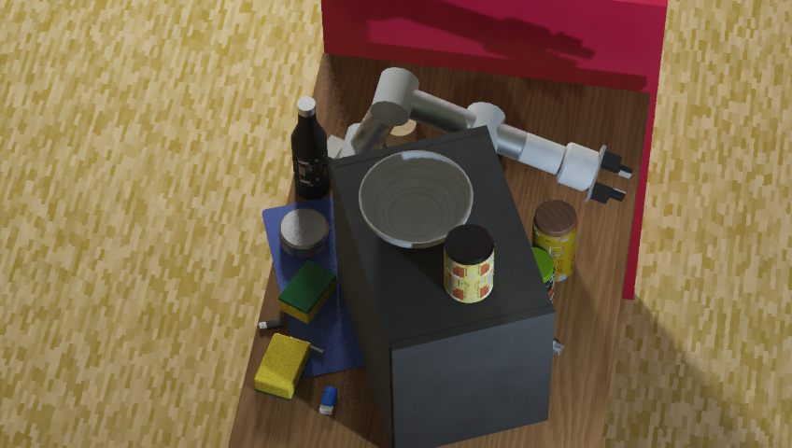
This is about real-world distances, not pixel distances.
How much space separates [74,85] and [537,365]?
1835 mm

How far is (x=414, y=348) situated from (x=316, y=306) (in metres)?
0.424

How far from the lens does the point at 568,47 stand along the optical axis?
14.212 feet

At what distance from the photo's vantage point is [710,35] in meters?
5.341

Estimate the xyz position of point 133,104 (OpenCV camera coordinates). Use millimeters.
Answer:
(-563, -257, 5257)

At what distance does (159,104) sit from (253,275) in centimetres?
49.5

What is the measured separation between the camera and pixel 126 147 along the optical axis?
5.192m

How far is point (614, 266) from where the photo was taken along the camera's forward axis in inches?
161.46

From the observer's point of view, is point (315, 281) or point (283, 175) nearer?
point (315, 281)

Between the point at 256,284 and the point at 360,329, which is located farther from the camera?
the point at 256,284

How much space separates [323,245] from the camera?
4.108 m

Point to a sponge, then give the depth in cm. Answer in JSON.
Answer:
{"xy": [307, 291], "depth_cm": 403.7}

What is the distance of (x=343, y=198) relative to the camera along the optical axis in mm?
3797

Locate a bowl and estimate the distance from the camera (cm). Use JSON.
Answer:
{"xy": [415, 198], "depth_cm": 379.0}

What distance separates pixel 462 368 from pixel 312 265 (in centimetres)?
44.0

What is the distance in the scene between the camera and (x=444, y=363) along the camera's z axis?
3.704m

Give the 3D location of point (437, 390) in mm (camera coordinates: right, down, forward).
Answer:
(64, 256, 3764)

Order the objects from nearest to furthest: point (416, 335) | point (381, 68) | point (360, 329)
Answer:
point (416, 335) → point (360, 329) → point (381, 68)

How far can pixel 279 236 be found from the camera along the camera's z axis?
4112 mm
